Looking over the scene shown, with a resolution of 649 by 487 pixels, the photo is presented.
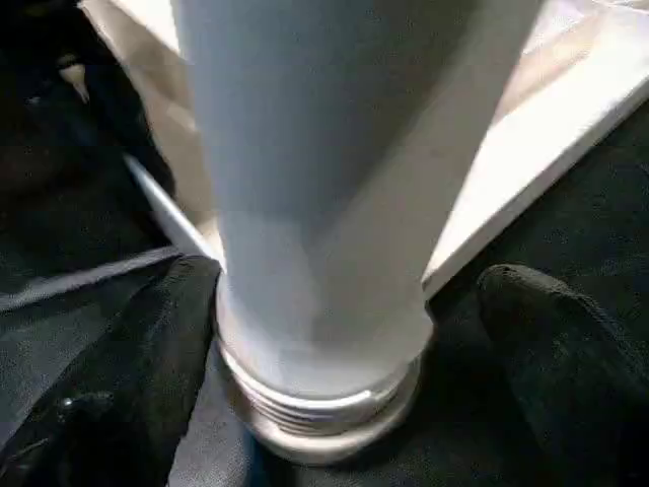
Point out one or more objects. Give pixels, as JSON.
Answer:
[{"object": "threaded collar", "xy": [326, 410]}]

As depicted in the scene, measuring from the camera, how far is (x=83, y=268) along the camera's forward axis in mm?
154

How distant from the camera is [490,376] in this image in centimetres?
14.8
